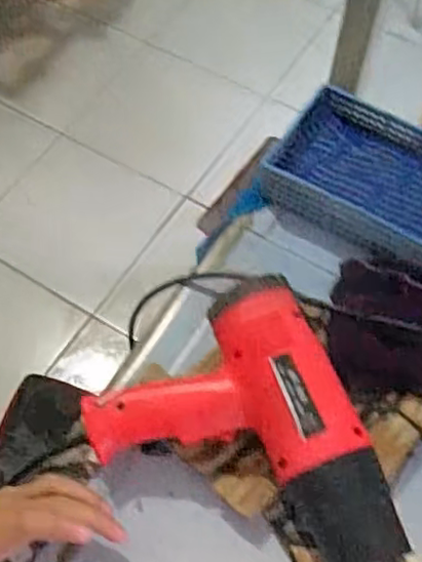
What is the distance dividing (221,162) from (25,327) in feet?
2.216

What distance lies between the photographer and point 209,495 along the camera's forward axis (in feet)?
1.738

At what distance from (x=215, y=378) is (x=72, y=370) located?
3.415 ft

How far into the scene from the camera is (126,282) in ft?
5.226

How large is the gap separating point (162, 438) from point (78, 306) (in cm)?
111.9

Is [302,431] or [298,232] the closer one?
[302,431]

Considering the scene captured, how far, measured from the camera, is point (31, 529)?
1.453 ft

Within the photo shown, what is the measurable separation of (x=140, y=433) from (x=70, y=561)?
109 mm

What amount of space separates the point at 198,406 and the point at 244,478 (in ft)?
0.213

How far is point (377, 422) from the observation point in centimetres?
54.7

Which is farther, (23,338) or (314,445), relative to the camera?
(23,338)

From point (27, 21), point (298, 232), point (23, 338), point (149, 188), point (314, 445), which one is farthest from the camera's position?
point (27, 21)

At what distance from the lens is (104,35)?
2024 mm

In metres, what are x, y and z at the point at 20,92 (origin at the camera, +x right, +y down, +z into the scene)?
(-0.532, -0.520, 1.928)

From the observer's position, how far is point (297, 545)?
0.503 m

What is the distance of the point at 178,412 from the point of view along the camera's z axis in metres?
0.516

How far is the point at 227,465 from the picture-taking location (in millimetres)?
530

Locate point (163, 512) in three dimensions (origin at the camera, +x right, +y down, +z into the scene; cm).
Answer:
(-3.7, 18.1, 52.6)

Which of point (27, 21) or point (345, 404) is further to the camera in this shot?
point (27, 21)

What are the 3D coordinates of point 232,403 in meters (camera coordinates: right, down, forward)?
(0.016, 0.092, 0.510)

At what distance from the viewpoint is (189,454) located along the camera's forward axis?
1.723 ft

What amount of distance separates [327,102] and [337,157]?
0.170 ft

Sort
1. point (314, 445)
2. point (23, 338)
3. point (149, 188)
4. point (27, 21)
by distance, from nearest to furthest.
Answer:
point (314, 445)
point (23, 338)
point (149, 188)
point (27, 21)
